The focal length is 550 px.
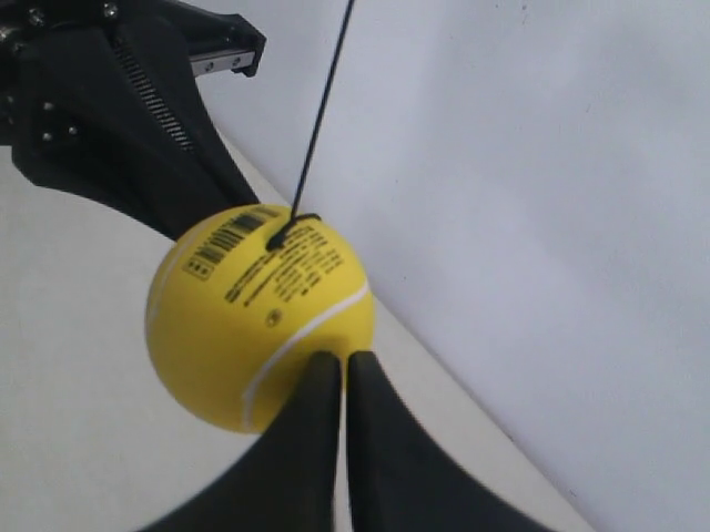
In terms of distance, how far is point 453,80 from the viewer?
374 mm

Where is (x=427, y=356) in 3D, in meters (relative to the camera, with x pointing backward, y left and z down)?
(-0.410, -0.056, 0.085)

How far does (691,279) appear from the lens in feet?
0.909

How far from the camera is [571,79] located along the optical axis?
0.311 m

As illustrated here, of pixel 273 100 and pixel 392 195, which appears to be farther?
pixel 273 100

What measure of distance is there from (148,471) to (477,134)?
11.00 inches

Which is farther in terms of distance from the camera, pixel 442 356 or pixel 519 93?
pixel 442 356

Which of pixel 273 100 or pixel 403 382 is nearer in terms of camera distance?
pixel 403 382

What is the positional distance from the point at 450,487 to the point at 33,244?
41.3cm

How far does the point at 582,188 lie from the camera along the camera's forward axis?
1.031ft

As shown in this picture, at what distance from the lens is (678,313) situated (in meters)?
0.285

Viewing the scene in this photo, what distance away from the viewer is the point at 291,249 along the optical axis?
114 millimetres

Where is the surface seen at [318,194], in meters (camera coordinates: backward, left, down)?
(-0.507, 0.032, -0.045)

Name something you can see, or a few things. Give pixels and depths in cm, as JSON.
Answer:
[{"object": "ball", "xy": [261, 316], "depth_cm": 10.7}]

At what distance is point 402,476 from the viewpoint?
71mm

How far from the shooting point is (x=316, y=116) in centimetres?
49.2

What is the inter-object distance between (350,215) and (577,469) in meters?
0.255

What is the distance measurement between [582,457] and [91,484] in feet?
0.914
